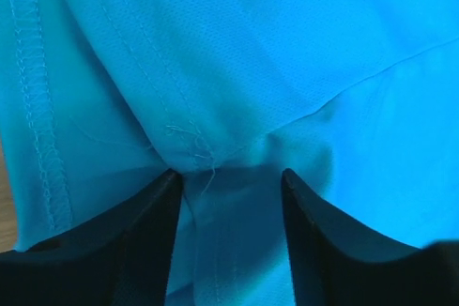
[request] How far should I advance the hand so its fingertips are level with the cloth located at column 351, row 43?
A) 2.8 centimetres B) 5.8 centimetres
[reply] B
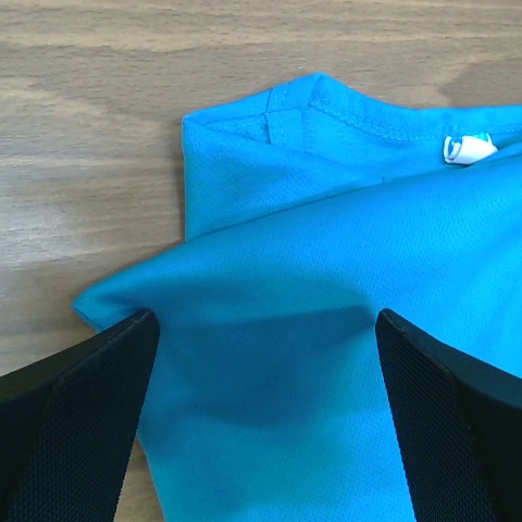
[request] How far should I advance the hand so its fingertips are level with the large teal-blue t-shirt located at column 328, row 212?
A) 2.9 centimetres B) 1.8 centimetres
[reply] A
